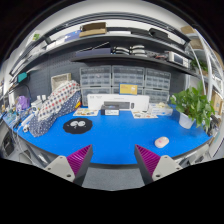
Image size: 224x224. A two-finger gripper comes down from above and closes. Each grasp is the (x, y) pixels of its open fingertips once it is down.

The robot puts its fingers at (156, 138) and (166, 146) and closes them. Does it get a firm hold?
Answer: Yes

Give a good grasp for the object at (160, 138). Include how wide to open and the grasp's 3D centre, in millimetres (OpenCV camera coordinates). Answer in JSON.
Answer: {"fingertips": [[156, 138], [167, 147]], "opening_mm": 89, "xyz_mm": [262, 164, 388]}

